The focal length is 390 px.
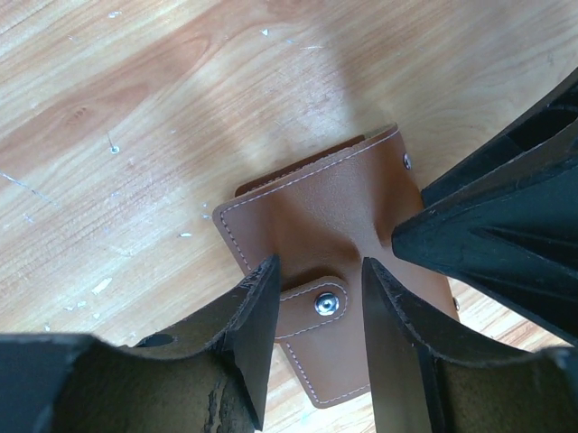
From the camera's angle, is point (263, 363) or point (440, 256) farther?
point (440, 256)

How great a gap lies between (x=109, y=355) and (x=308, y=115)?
130 mm

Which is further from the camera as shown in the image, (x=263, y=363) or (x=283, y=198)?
(x=283, y=198)

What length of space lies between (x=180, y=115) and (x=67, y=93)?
3.7 centimetres

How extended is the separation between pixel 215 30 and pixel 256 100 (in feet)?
0.090

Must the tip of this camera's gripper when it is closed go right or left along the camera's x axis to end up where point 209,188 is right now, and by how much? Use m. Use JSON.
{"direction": "left", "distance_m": 0.043}

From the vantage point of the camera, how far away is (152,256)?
0.159 metres

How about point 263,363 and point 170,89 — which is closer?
point 263,363

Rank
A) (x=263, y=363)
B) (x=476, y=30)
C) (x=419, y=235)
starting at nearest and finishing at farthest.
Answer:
1. (x=263, y=363)
2. (x=419, y=235)
3. (x=476, y=30)

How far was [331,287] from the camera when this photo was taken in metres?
0.155

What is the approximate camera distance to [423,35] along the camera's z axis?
152 mm

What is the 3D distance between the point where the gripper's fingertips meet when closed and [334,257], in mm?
10

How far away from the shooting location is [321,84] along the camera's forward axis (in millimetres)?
151

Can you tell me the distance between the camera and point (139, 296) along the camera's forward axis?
16.3 centimetres

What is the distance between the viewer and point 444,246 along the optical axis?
0.127m

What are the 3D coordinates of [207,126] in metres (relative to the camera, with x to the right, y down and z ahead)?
(-0.030, -0.033, 0.149)

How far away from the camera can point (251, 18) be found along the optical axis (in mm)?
141

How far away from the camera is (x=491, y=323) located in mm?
198

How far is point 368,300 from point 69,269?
0.114 metres

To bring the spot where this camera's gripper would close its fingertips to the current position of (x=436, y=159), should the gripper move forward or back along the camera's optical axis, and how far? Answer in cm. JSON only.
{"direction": "forward", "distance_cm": 1.8}

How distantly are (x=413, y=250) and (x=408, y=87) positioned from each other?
6.9 cm

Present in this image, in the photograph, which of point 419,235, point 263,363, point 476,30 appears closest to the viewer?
point 263,363

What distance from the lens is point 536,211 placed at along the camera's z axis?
0.100 meters

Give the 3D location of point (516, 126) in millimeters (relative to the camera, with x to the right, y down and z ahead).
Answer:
(77, -30, 125)

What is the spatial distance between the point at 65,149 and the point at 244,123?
0.063 m

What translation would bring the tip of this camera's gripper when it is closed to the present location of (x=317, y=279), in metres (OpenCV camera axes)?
(0.000, 0.006, 0.009)

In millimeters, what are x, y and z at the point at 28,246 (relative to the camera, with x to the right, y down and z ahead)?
(-95, 11, 151)
